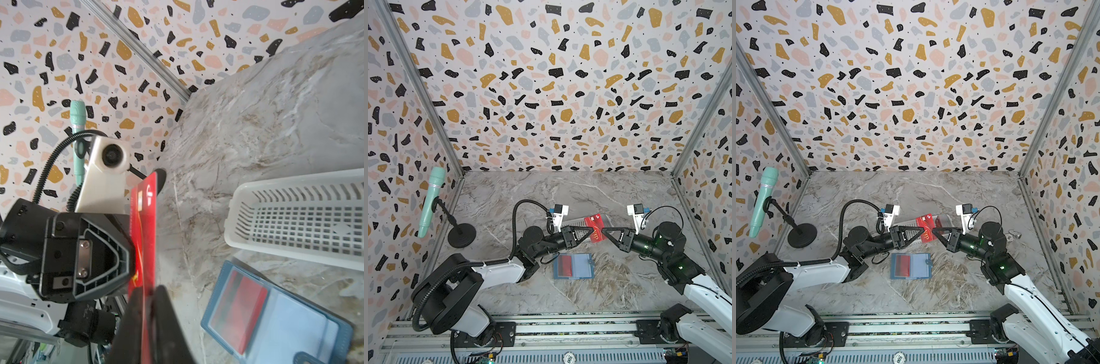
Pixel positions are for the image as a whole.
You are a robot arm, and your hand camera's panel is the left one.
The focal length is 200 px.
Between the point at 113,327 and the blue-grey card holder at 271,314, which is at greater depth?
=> The point at 113,327
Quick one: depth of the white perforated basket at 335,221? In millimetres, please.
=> Roughly 300 mm
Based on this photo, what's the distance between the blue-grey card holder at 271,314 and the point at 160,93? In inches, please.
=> Roughly 30.8 in
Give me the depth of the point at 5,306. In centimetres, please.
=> Roughly 32.6 cm
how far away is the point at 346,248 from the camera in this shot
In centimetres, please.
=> Roughly 27.4 cm
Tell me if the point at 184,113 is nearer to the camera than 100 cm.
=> Yep
